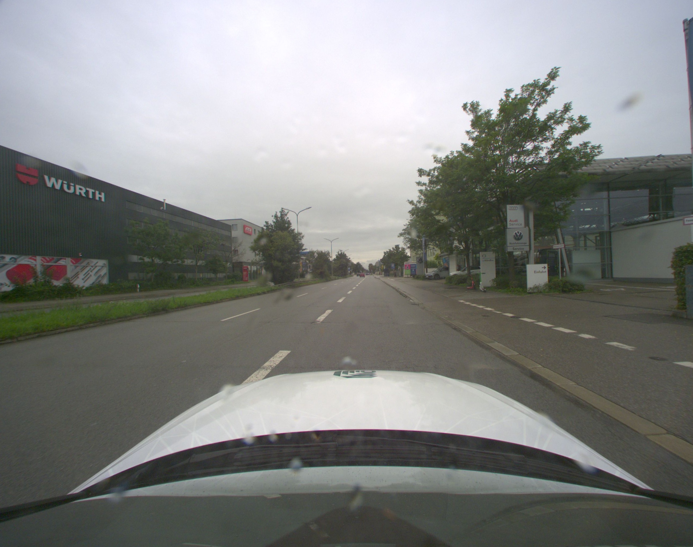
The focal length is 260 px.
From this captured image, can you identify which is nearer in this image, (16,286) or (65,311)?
(65,311)

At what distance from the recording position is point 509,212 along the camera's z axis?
13.6 meters

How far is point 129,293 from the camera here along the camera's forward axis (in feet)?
89.7

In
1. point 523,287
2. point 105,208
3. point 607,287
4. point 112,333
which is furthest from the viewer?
point 105,208

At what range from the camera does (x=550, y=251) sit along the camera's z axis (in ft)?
57.2

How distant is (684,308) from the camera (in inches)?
247

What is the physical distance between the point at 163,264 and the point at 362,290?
27.8 meters

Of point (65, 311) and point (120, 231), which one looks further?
point (120, 231)

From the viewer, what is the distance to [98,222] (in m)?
28.7

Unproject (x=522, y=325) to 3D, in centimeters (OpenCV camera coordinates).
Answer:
(450, 140, 681)

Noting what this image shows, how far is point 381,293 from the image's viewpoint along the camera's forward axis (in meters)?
20.1

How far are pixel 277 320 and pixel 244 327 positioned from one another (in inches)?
48.9

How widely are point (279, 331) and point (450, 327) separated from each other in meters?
4.63

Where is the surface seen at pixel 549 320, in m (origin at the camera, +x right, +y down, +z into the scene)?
(5.51, 1.34, 7.21)

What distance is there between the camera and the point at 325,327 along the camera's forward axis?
732cm

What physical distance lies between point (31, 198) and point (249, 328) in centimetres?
3079

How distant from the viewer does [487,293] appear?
1516 cm

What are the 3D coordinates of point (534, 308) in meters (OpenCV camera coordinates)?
(6.50, 1.28, 9.20)

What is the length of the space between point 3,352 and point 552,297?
16780mm

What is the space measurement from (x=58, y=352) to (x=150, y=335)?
5.01 feet

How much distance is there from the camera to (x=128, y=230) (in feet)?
98.3

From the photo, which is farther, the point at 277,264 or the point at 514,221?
the point at 277,264

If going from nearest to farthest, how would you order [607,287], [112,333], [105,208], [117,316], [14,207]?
[112,333], [117,316], [607,287], [14,207], [105,208]
